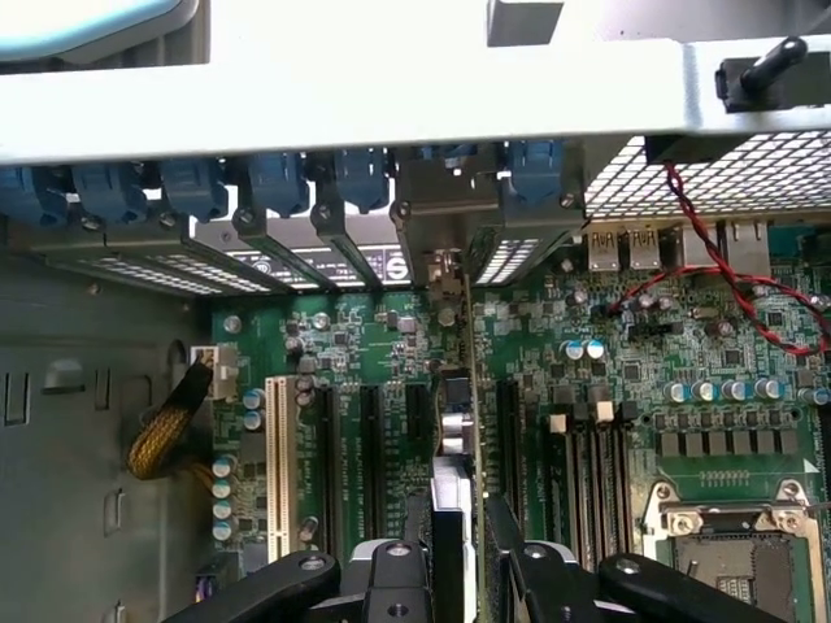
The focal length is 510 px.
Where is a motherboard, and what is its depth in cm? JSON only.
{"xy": [644, 428], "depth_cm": 23.0}
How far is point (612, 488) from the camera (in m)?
0.226
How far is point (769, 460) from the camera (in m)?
0.227
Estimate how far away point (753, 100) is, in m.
0.088
